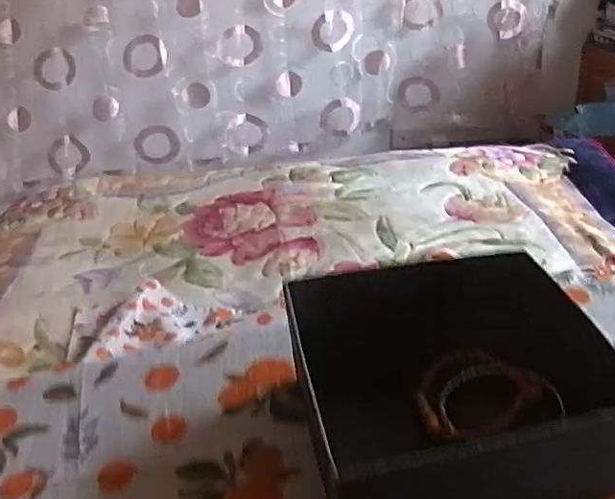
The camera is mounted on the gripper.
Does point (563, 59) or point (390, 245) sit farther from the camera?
point (563, 59)
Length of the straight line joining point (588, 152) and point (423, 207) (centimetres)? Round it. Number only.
53
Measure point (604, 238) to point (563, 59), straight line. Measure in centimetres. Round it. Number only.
136
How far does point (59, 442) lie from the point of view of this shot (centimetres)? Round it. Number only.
29
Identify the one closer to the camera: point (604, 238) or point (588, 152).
point (604, 238)
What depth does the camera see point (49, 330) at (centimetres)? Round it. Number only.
85
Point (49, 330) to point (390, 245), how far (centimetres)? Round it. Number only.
59
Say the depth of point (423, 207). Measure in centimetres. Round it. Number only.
115
